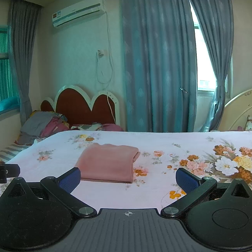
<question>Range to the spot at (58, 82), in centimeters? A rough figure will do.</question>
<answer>about 200 cm</answer>
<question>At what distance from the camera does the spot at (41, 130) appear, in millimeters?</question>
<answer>about 1561 mm</answer>
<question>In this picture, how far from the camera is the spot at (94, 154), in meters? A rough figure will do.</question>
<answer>about 0.62 m</answer>
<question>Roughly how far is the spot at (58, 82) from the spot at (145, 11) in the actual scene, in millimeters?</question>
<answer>about 1604 mm</answer>
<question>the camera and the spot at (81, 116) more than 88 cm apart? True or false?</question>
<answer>true</answer>
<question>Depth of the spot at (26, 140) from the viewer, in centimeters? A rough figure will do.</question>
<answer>about 155 cm</answer>
